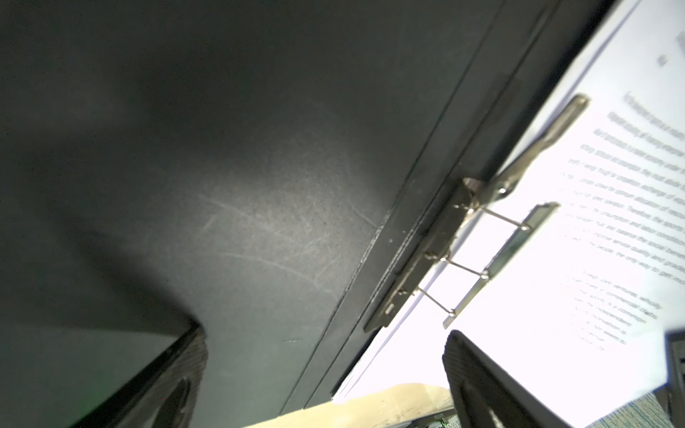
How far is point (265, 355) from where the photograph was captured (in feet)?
0.397

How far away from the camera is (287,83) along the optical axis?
0.175ft

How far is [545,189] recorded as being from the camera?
113mm

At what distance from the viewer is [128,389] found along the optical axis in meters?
0.065

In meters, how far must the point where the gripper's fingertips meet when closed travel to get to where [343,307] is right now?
0.026

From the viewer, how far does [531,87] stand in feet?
0.254

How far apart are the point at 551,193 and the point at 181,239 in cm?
15.8

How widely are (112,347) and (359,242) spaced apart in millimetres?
94

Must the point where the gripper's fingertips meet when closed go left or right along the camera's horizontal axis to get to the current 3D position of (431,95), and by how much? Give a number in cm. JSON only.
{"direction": "right", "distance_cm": 2.8}

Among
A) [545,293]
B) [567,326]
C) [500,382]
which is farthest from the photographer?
[567,326]

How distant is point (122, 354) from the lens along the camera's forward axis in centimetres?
8.6

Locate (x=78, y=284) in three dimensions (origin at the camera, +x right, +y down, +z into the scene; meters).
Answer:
(-0.069, 0.019, 0.065)

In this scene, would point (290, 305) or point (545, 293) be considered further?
point (545, 293)

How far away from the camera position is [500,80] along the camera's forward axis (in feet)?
0.236

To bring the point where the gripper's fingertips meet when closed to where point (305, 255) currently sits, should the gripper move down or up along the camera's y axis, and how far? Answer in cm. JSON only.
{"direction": "up", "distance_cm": 3.5}

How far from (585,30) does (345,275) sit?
11.0 cm

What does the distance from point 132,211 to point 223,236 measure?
2.2 centimetres

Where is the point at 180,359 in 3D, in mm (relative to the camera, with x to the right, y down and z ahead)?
(-50, 46, 78)

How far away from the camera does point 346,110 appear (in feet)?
0.201

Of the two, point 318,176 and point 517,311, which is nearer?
point 318,176

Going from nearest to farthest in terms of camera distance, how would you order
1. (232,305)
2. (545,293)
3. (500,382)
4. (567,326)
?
1. (500,382)
2. (232,305)
3. (545,293)
4. (567,326)

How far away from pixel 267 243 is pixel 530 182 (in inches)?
4.53

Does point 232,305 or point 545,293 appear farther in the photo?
point 545,293

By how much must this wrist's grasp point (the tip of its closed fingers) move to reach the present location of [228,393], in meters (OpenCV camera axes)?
(-0.057, 0.044, 0.037)

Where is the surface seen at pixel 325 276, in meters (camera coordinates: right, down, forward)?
(-0.003, 0.026, 0.100)

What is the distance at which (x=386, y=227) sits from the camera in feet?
0.311

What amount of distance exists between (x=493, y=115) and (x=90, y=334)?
0.147 m
